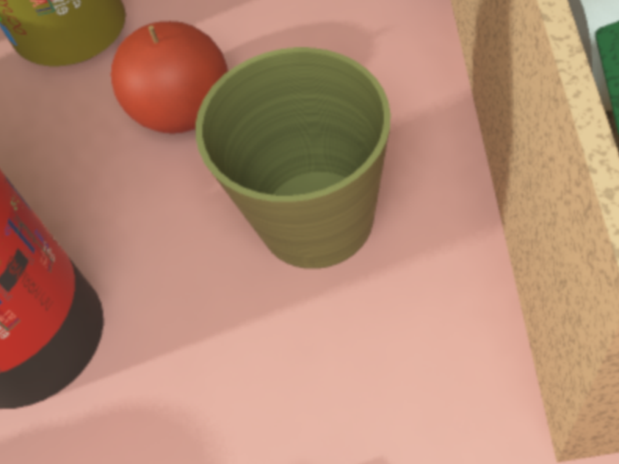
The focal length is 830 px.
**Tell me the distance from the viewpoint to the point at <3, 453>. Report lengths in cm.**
41.2

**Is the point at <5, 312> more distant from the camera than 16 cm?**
yes

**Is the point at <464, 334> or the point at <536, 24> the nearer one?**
point at <536, 24>

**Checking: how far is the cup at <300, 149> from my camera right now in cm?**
45.0

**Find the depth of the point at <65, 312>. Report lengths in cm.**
39.6

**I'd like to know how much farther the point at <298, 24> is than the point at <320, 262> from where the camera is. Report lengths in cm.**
9.8

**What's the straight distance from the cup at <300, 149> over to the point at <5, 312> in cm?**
16.5

